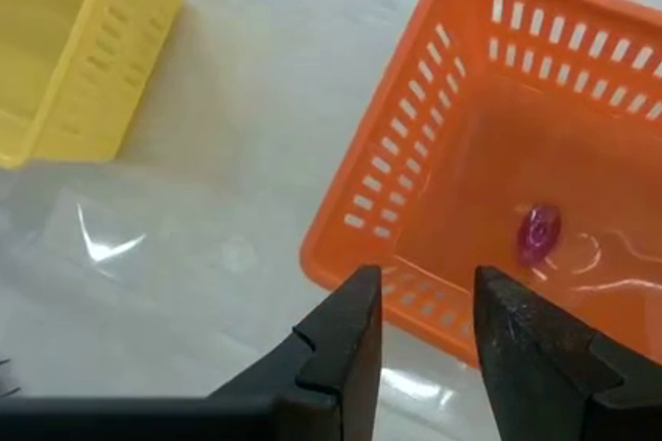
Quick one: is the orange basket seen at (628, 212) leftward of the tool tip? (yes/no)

no

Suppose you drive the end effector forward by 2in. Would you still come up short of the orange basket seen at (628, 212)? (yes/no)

yes

